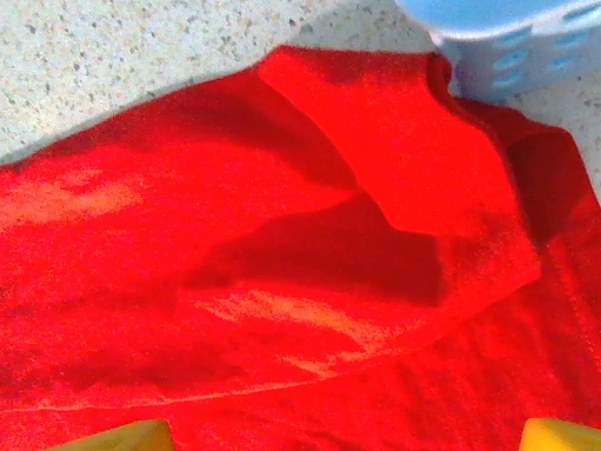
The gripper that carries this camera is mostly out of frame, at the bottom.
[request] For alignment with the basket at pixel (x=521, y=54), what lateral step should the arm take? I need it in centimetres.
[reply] For the basket at pixel (x=521, y=54): 4.6 cm to the right.
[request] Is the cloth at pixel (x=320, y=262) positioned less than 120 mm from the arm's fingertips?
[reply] Yes
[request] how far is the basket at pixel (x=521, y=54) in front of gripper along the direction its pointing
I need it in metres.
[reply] Approximately 0.064 m.
